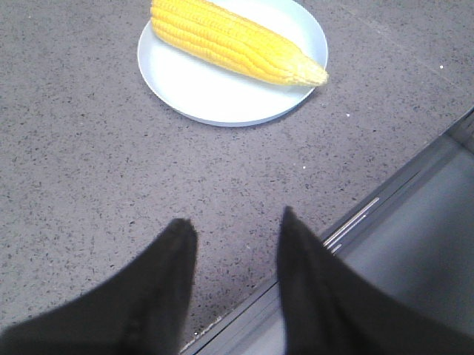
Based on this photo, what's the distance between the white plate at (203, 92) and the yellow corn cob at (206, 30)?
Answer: 5.5 cm
